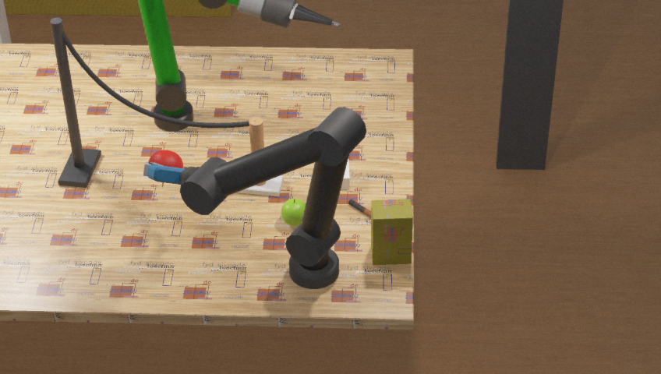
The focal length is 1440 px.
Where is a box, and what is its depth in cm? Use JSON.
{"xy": [391, 231], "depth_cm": 294.2}
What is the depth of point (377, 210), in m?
2.94
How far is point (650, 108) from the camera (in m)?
4.86
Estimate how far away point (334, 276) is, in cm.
295.4
